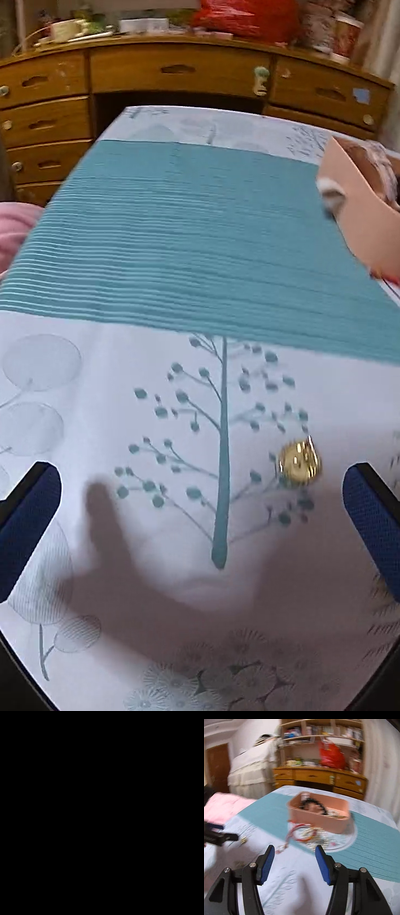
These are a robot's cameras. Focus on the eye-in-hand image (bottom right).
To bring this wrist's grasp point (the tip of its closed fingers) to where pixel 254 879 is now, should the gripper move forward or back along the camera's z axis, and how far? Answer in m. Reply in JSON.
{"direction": "back", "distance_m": 0.074}

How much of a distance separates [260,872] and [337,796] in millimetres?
452

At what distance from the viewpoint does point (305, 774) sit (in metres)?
0.999

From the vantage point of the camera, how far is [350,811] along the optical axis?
317 mm

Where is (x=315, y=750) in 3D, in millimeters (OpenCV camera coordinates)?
(239, -1080, 1202)

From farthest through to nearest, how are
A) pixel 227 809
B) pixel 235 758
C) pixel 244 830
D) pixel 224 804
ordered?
pixel 235 758 → pixel 224 804 → pixel 227 809 → pixel 244 830

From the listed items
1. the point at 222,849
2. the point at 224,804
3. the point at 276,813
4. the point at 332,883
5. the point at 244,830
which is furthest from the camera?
the point at 224,804

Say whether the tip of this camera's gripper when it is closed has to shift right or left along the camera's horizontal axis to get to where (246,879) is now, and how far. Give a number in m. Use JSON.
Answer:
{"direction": "left", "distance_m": 0.032}

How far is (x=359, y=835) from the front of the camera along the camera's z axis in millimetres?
221

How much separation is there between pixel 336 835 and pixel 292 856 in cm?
12.3

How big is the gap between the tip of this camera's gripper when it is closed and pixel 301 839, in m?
0.090

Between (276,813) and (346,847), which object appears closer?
(346,847)

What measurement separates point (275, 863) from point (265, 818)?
16.8 centimetres

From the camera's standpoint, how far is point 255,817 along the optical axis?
0.990 feet

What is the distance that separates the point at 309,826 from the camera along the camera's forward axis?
0.255m

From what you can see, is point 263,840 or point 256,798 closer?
point 263,840

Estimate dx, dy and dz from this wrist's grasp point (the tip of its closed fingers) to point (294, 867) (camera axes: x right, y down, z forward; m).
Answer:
(-0.005, 0.053, 0.033)

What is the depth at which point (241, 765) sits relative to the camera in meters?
1.371

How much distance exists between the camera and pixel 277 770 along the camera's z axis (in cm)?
112.1

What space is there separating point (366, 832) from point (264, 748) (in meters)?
1.628

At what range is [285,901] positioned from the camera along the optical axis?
103 mm

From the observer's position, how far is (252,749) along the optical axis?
1.203m

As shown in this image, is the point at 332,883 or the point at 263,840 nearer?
the point at 332,883

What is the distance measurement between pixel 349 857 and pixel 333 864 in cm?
12.9

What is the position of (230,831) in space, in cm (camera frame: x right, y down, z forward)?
(-23.9, 4.5, 23.9)

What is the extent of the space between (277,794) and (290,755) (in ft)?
4.205

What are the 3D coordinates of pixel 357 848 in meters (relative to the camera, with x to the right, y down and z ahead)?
(0.140, 0.074, 0.188)
